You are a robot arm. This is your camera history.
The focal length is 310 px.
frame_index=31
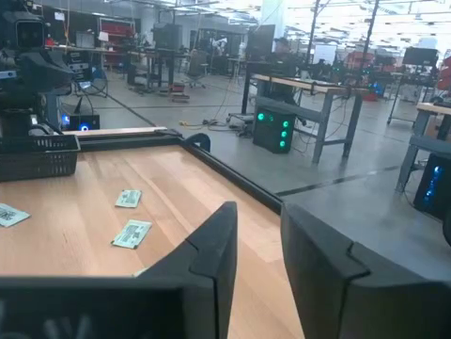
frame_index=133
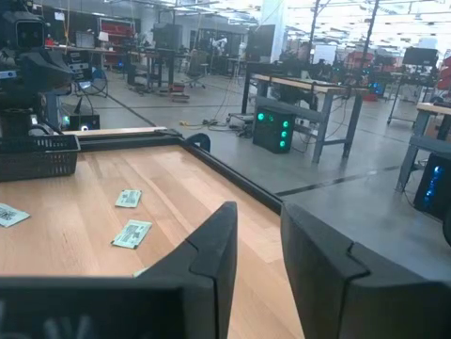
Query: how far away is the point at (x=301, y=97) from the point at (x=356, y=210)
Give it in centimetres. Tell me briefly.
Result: Just about 159 cm.
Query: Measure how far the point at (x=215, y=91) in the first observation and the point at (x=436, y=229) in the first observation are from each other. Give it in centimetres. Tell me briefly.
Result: Estimated: 358 cm.
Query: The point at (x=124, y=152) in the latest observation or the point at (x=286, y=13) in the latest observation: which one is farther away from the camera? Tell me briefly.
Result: The point at (x=286, y=13) in the latest observation lies farther out.
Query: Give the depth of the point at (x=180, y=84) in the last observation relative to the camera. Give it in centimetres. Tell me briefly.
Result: Estimated at 479 cm.
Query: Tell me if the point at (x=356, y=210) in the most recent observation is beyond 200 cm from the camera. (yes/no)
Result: yes
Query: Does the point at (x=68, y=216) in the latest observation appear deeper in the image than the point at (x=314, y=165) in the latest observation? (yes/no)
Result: no
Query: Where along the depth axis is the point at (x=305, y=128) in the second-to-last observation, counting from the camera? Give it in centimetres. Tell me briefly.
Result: Estimated at 415 cm.
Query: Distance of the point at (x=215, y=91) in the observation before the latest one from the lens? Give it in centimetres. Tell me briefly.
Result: Maybe 489 cm.
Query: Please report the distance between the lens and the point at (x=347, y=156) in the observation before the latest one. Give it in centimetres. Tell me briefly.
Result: Its depth is about 368 cm.
